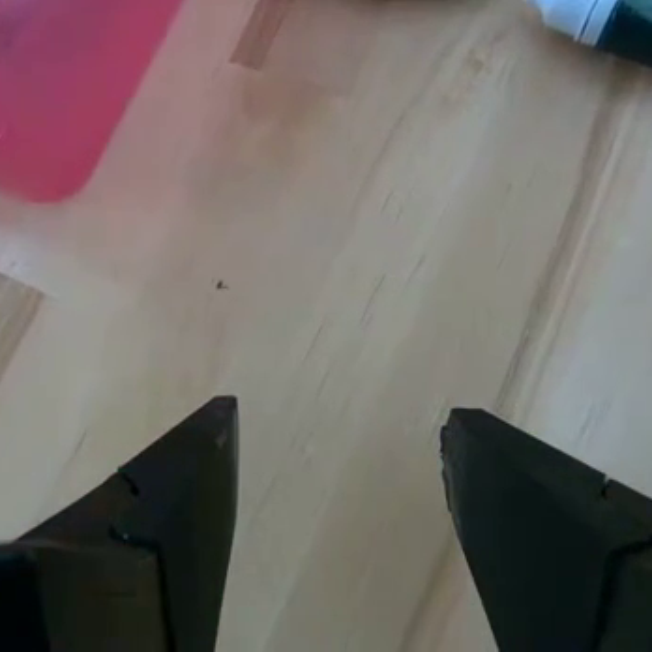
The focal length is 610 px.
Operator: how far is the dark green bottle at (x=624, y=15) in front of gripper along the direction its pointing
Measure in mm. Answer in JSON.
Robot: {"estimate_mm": 83}
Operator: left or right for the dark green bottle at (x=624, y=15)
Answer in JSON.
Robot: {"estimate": "right"}
